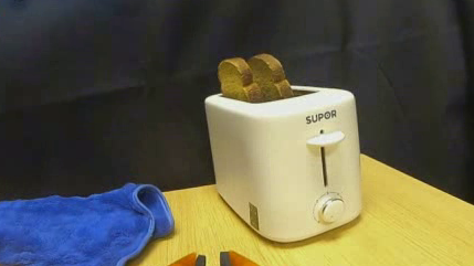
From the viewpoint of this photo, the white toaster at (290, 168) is 309 millimetres away.
